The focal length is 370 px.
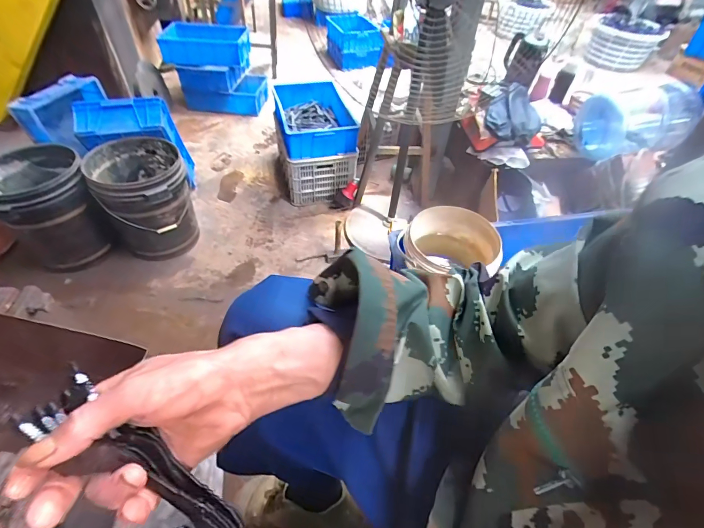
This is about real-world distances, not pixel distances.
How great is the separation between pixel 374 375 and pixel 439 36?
4.161 ft

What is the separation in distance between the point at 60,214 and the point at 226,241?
0.67 metres

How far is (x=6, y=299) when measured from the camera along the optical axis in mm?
614

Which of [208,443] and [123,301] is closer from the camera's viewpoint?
[208,443]

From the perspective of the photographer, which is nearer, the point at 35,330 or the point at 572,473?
the point at 572,473

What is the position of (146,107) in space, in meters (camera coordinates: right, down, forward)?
(-0.933, -0.709, 1.655)

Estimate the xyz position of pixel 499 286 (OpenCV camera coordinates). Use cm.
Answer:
(12.8, 1.9, 31.7)

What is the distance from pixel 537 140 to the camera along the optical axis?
1.63 m

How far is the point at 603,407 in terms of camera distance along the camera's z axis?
0.20m

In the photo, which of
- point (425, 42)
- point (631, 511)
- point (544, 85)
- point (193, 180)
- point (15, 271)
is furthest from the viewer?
point (193, 180)

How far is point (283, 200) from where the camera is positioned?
7.035 ft

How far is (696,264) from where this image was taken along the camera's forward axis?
173 millimetres

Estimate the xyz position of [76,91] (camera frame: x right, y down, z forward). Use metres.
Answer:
(-1.356, -0.847, 1.794)

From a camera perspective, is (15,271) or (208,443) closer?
(208,443)

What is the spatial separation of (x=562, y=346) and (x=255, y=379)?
222 millimetres

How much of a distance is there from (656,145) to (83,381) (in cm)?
195.2

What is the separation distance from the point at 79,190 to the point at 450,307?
1683mm

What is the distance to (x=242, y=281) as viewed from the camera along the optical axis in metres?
1.67

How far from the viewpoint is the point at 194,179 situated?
218.2 cm

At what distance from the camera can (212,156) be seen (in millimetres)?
2449

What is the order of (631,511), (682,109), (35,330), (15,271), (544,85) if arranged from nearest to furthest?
(631,511), (35,330), (682,109), (15,271), (544,85)

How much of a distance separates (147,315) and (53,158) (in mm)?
787

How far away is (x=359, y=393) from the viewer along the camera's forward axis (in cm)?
28.7
